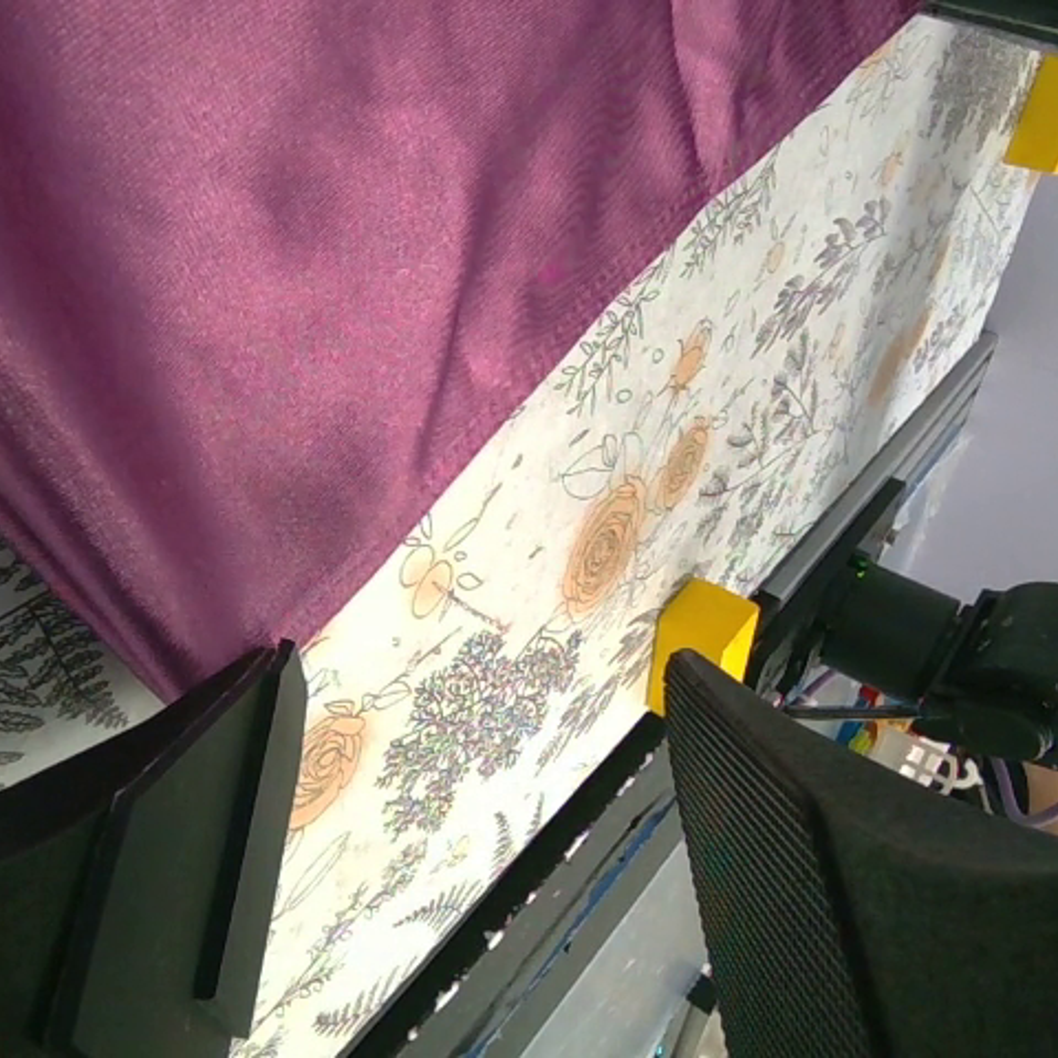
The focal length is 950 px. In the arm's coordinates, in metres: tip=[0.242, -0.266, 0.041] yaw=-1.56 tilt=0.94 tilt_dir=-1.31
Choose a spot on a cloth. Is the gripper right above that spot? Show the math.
Cloth: at (195, 247)
Spot straight below the gripper: (350, 589)
Gap right in the picture ~ -0.018 m
Gap up in the picture ~ 0.066 m
Picture right, in the arm's axes = (cos(yaw), sin(yaw)) = (cos(-1.56), sin(-1.56)) = (0.011, -1.000)
Picture up, in the arm's axes = (-sin(yaw), cos(yaw)) = (1.000, 0.011)
Move = gap right * picture right + gap up * picture up = -0.018 * (0.011, -1.000) + 0.066 * (1.000, 0.011) = (0.066, 0.019) m
Goal = tip + move = (0.242, -0.266) + (0.066, 0.019) = (0.308, -0.247) m
Distance to move = sqrt(0.066**2 + 0.019**2) = 0.069 m
Lined up (within 0.02 m)? 0.069 >= 0.02, so no
